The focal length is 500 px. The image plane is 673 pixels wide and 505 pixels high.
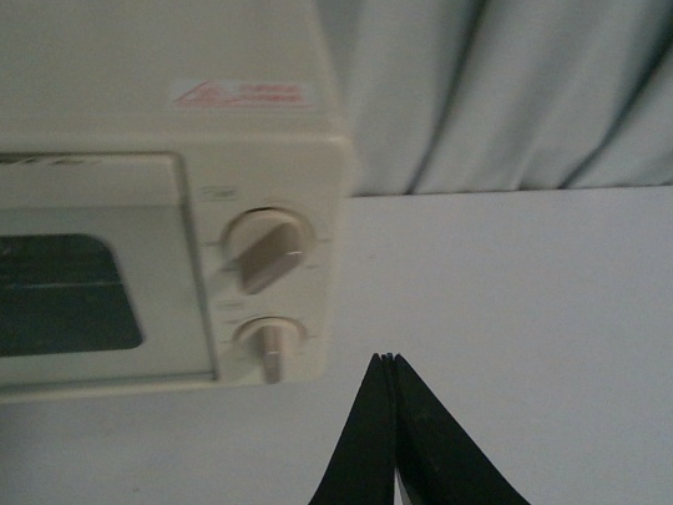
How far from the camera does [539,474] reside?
314mm

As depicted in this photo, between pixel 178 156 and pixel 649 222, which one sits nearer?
pixel 178 156

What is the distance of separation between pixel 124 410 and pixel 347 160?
0.763 ft

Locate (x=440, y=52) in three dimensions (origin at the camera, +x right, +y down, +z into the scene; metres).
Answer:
(0.080, -0.154, 0.383)

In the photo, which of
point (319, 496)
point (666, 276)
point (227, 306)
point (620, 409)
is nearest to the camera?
point (319, 496)

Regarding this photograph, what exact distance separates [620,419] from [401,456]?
1.103ft

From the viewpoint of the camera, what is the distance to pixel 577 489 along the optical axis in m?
0.310

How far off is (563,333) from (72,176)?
14.37 inches

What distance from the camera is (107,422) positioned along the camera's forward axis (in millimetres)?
308

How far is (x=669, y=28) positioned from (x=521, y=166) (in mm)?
154

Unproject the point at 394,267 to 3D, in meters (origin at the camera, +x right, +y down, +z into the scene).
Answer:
(0.050, 0.013, 0.428)

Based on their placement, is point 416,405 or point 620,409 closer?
point 416,405

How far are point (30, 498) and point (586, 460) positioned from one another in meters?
0.340

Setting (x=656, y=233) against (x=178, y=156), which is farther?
(x=656, y=233)

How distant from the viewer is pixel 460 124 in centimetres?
42.5

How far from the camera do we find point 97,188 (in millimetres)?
183

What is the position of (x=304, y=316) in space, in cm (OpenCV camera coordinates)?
(-1.7, 3.3, 25.7)

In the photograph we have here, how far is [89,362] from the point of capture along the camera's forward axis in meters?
0.269

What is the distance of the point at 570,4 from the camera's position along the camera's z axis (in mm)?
349

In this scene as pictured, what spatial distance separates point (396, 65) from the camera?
1.258 ft

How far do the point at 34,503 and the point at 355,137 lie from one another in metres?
0.342

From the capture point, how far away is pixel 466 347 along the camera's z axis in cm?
37.8

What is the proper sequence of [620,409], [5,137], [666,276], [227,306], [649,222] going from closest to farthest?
1. [5,137]
2. [227,306]
3. [620,409]
4. [666,276]
5. [649,222]
